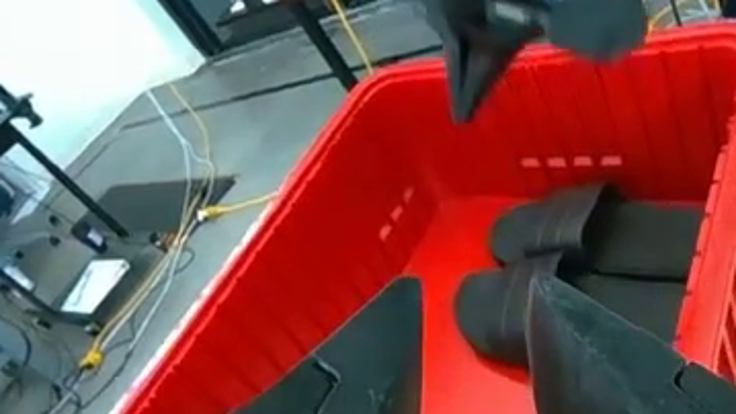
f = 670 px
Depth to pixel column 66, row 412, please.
278.2 cm.
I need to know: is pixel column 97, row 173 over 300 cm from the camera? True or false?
True.
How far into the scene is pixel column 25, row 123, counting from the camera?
303.6 cm.
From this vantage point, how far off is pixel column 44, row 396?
294.8 cm.
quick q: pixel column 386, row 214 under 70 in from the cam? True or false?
True.
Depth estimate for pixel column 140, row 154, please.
468.2 cm.
